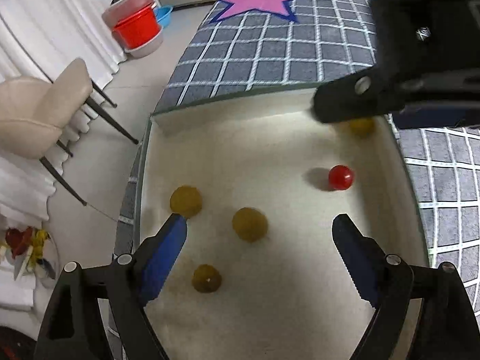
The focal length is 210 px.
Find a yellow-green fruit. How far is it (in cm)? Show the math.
Location: (249, 224)
Endpoints: (240, 208), (260, 239)
Span in the image = sqrt((260 - 240)^2 + (239 - 208)^2) = 37 px
Real span: about 2.6 cm
Depth = focal length * real span / span in the image = 210 * 2.6 / 37 = 14.8 cm
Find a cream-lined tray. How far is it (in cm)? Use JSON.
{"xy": [391, 144], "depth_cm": 14.3}
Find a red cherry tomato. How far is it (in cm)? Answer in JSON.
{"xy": [341, 177], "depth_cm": 14.9}
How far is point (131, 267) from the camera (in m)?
0.063
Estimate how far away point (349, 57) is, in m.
0.231
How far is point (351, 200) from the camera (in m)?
0.157
